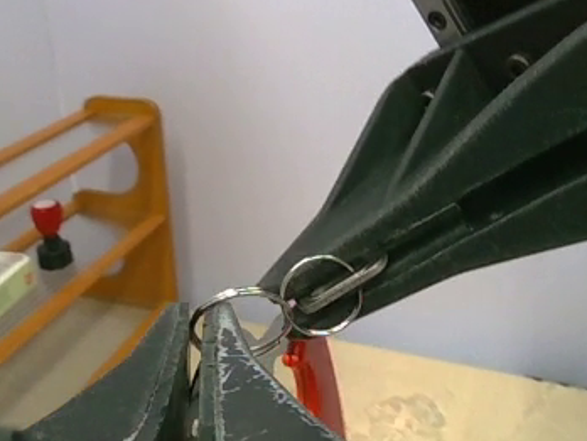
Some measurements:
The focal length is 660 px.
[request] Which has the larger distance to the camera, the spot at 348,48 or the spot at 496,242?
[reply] the spot at 348,48
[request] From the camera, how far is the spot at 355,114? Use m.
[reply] 0.779 meters
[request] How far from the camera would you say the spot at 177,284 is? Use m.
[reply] 0.914 meters
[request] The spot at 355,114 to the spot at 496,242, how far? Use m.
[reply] 0.651 meters
